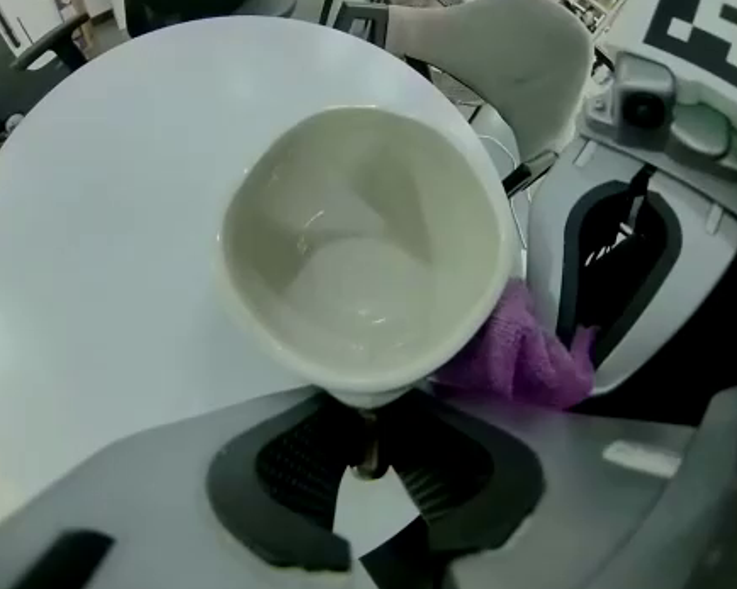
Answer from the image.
The z-distance from the camera to the point at 172,114 is 14.7 centimeters.
The additional distance from the camera to the point at 136,240, beyond the point at 321,399, is 4.3 centimeters.
The point at 172,114 and the point at 405,78 are 23.4 centimeters apart.
Measured point to point, the point at 136,240 and the point at 411,21 are 70.4 centimeters apart.
Looking through the camera, the point at 573,228 is about 10.3 centimeters away.
